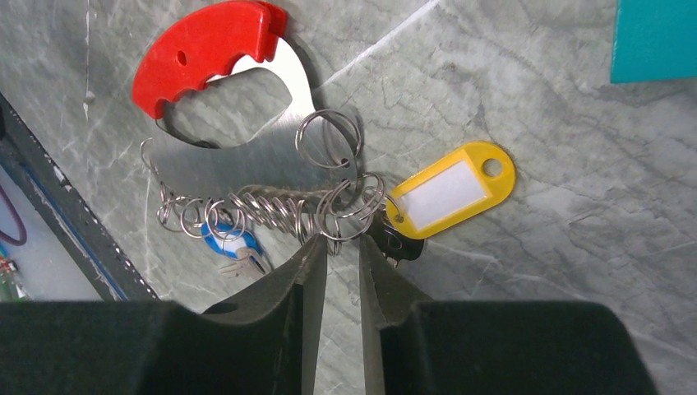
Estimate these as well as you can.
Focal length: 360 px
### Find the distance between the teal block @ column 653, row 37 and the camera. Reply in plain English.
The z-distance from the camera to the teal block @ column 653, row 37 is 73 mm.

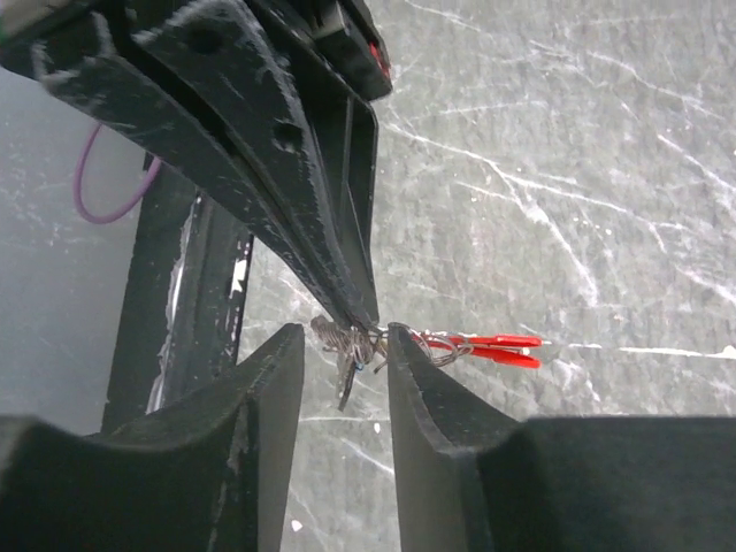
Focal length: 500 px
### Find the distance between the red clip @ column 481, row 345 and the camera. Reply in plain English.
The z-distance from the camera to the red clip @ column 481, row 345 is 427 mm.

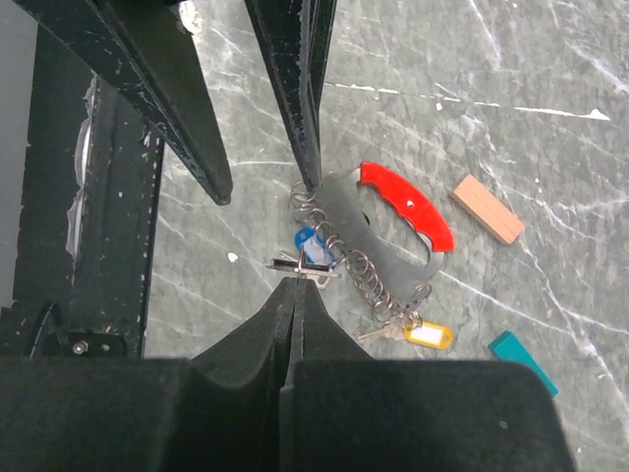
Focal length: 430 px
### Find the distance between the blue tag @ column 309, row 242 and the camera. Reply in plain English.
The z-distance from the camera to the blue tag @ column 309, row 242 is 401 mm.

